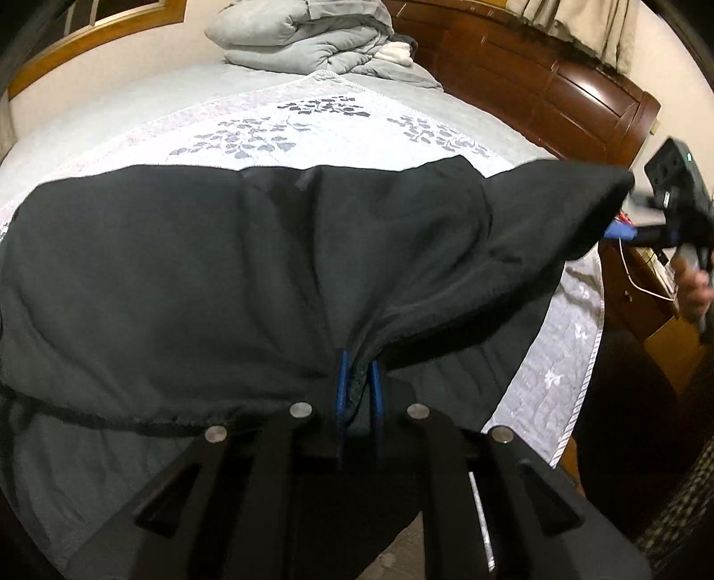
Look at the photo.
So how far away from us is the spot at <209, 121> in this picture?
34.2 cm
So how far away from us is the spot at <320, 109> in this picture?
42.3 cm
So how far away from us is the spot at <357, 112> in this picture?
43.2 cm
So how far away from us is the spot at <465, 221> in this picture?
17.2 cm
